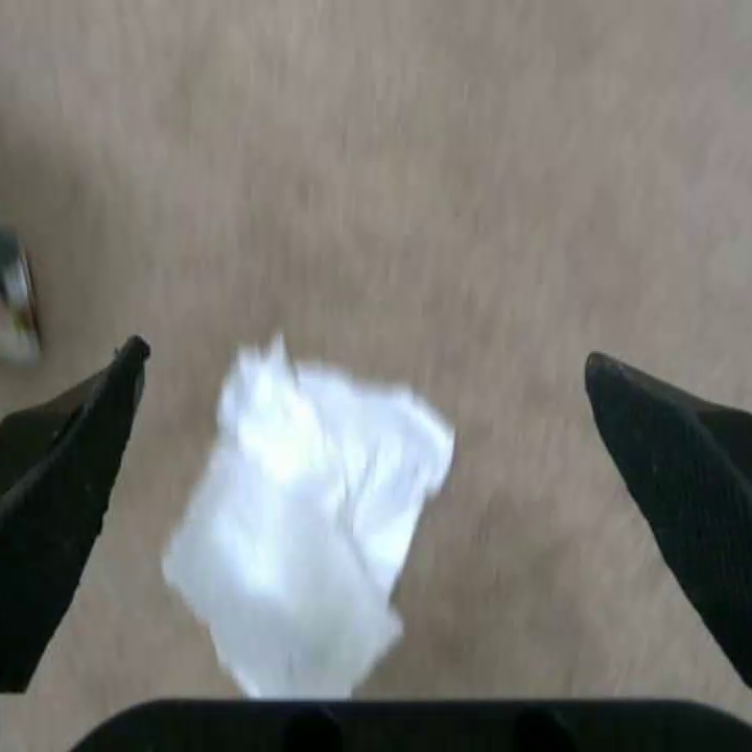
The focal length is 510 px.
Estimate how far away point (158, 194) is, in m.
0.305
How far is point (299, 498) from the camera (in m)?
0.237
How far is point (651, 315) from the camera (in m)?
0.297
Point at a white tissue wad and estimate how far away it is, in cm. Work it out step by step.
Location: (284, 557)
Edge pixels: (193, 493), (402, 565)
Size in pixels = √((402 − 193)² + (565 − 493)²) = 221 px
True size ≈ 9.9 cm
Depth = focal length × true size ÷ size in pixels = 510 × 9.9 ÷ 221 = 22.8 cm
